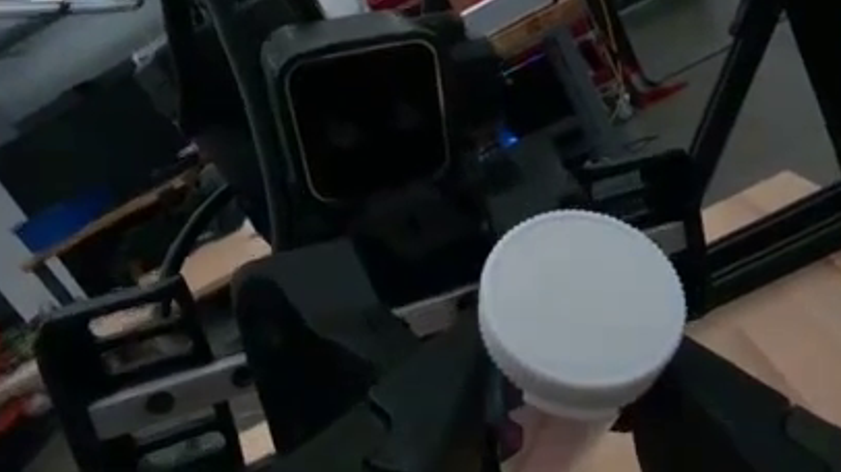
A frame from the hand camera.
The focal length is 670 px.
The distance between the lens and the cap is 8.6 cm.
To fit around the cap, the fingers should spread 2.7 cm.
